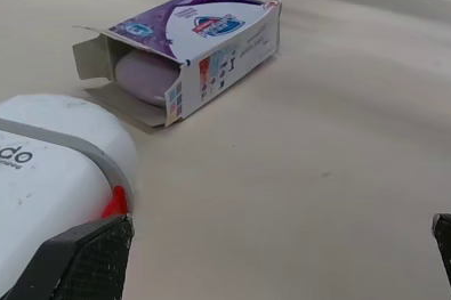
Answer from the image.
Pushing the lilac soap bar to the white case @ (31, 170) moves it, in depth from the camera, closer
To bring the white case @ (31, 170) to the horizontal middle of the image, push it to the right.
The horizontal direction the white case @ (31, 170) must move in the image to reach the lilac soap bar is right.
